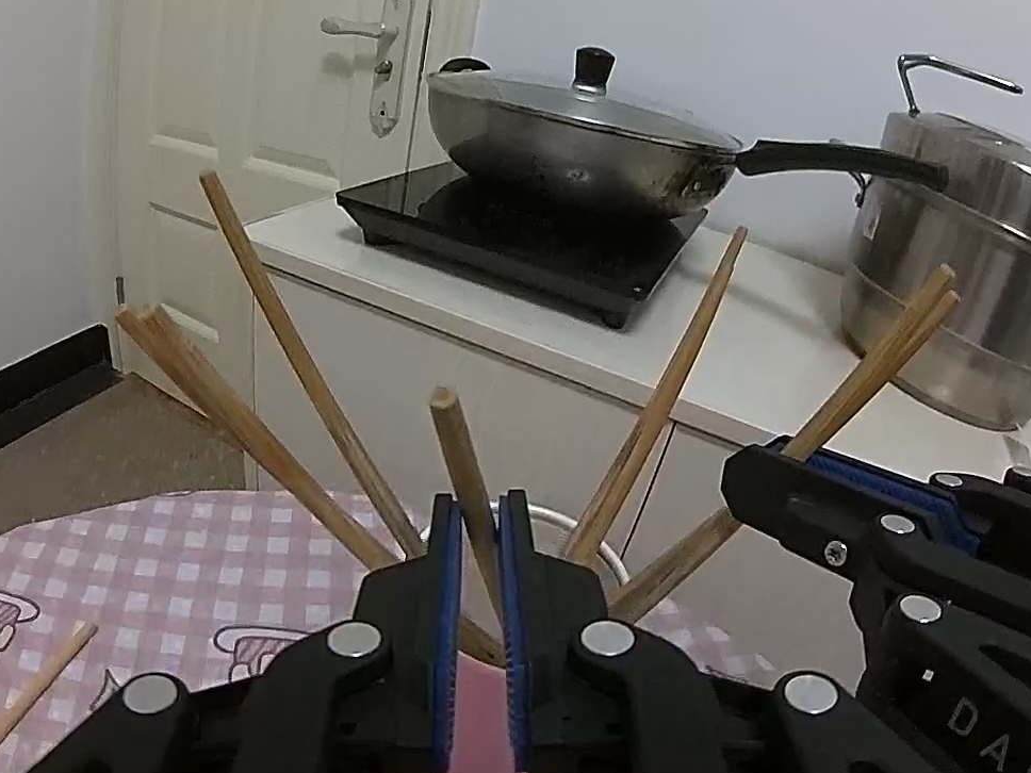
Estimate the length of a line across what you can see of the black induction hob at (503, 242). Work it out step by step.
Real span ~ 27.7 cm
Opposite edges: (347, 215), (669, 272)
Span in pixels = sqrt((669 - 347)**2 + (272 - 215)**2) = 327 px
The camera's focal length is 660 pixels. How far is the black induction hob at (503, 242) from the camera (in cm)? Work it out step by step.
Distance from the camera = focal length * real span / span in pixels = 660 * 27.7 / 327 = 55.9 cm
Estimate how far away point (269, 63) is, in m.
1.08
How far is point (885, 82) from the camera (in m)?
0.67
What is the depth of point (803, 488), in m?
0.13
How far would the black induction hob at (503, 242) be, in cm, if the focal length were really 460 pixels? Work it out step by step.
Distance from the camera = focal length * real span / span in pixels = 460 * 27.7 / 327 = 39.0 cm
